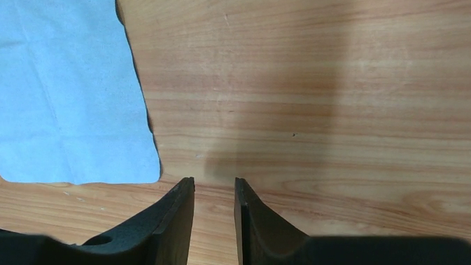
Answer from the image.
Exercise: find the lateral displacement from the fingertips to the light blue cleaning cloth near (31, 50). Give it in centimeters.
Probably 10.0 centimeters to the left.

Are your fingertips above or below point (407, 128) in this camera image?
In the camera image, the fingertips are below point (407, 128).

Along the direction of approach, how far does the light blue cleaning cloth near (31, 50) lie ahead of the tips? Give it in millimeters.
Roughly 63 millimeters ahead of the tips.

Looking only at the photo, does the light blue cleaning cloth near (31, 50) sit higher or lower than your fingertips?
In the photo, the light blue cleaning cloth near (31, 50) appears higher than the fingertips.

